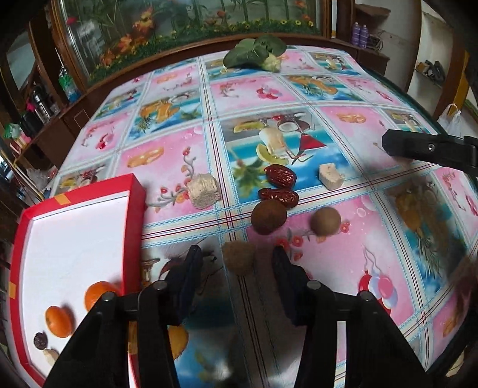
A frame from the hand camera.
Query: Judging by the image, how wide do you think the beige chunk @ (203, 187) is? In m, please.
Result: My estimate is 0.025 metres.
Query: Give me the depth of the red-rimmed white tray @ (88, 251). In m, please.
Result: I'd say 0.137 metres.
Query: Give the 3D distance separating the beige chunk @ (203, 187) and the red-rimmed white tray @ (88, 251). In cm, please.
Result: About 13.8 centimetres apart.
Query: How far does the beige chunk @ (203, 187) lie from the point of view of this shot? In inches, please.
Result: 5.6 inches or so.
